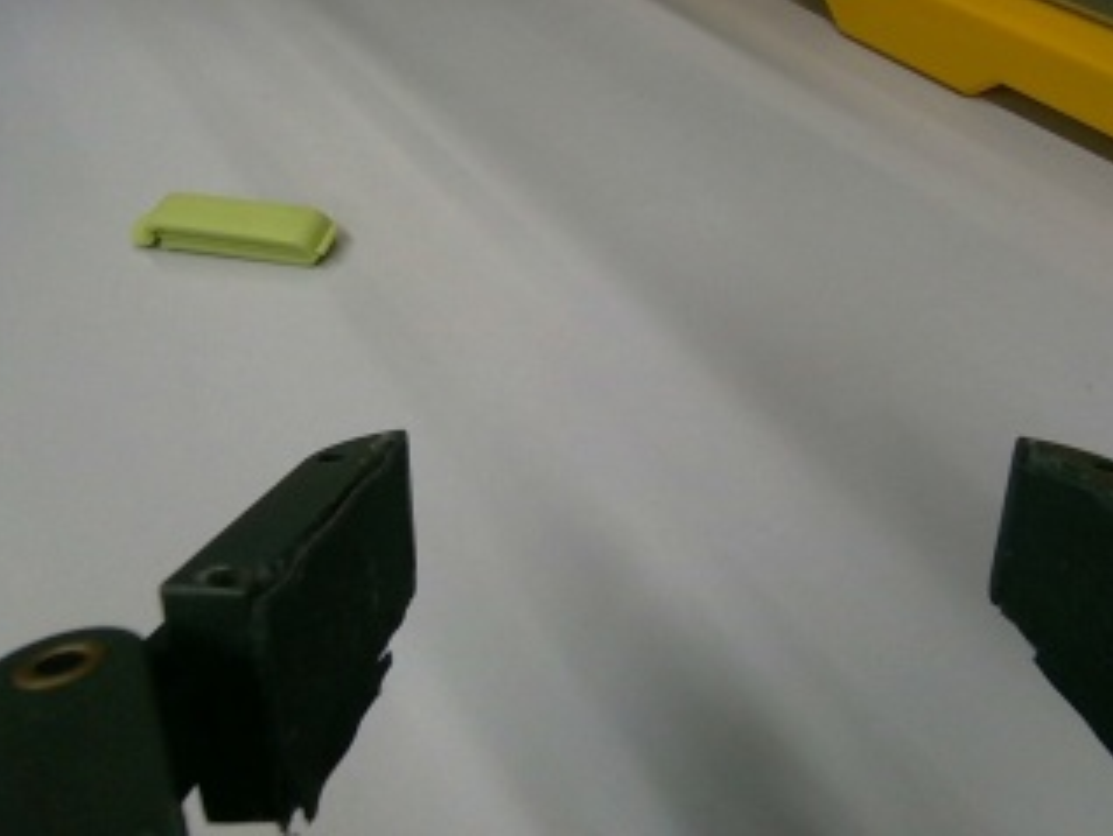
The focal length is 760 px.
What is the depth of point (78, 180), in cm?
25.3
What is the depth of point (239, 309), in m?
0.208
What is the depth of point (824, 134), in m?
0.214
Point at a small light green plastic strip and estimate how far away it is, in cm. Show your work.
Position in the image: (211, 225)
Edge pixels: (231, 257), (238, 201)
Size in pixels = sqrt((238 - 231)**2 + (257 - 201)**2) = 56 px
True size ~ 1.6 cm
Distance = focal length * true size / size in pixels = 760 * 1.6 / 56 = 21.7 cm
